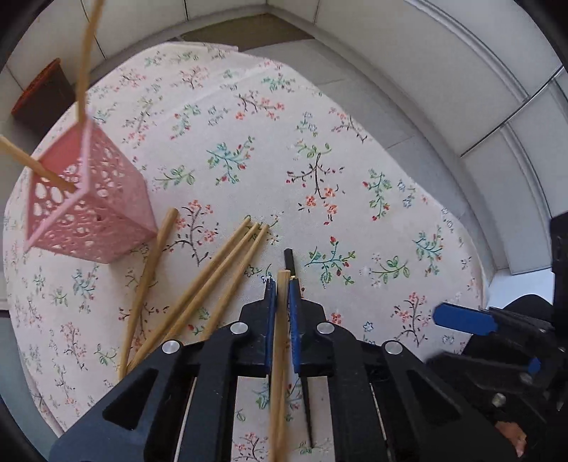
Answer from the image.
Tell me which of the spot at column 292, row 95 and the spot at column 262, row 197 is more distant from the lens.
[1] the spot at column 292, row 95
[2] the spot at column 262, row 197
[1]
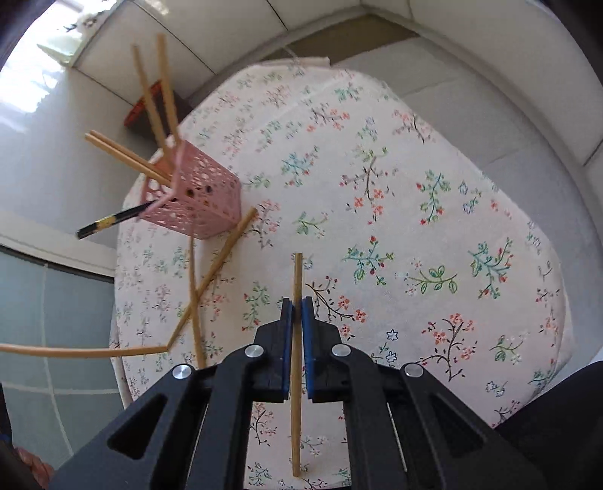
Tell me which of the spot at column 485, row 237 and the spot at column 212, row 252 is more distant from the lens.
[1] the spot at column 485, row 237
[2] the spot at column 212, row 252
[2]
